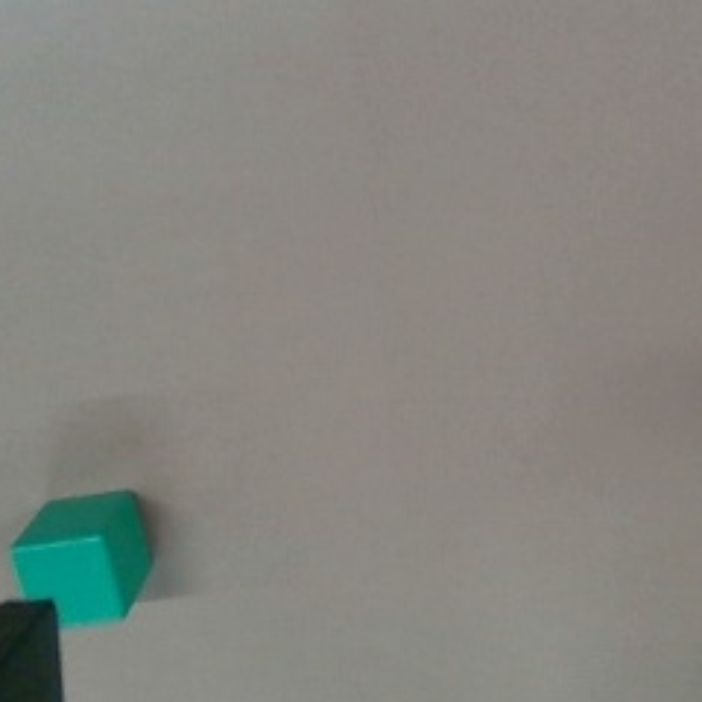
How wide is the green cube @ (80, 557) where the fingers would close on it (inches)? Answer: Around 3 in across.
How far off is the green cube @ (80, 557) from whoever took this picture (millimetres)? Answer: Depth: 556 mm.
